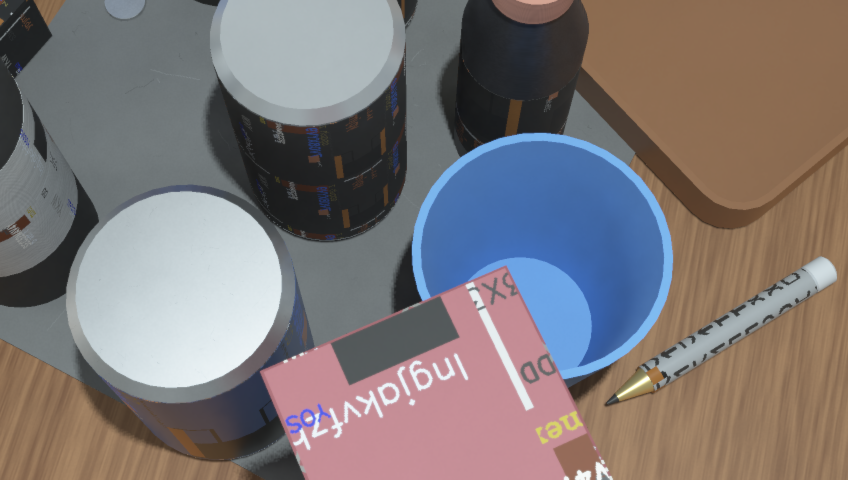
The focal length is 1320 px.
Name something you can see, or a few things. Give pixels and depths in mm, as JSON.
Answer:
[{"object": "marker", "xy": [728, 329], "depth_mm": 526}, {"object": "cup", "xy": [552, 242], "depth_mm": 525}]

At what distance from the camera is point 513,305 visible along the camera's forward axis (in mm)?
331

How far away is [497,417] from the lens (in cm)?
32.1

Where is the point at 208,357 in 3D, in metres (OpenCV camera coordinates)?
(-0.068, 0.037, 0.417)

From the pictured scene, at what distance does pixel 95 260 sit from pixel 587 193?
0.177 metres

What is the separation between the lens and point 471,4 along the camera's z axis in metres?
0.468

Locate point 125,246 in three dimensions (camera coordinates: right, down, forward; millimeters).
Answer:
(-97, 2, 429)

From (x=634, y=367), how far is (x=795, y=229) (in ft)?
0.302

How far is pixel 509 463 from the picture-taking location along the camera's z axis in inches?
12.51

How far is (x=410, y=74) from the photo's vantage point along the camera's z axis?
0.573 metres

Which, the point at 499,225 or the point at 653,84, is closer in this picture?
the point at 499,225

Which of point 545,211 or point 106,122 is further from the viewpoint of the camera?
point 106,122

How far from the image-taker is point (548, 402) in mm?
323

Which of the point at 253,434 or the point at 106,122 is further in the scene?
the point at 106,122

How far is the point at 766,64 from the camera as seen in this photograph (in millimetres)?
572

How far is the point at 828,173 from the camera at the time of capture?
561 mm

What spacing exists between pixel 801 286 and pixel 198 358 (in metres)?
0.251

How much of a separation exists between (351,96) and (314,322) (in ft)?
0.429
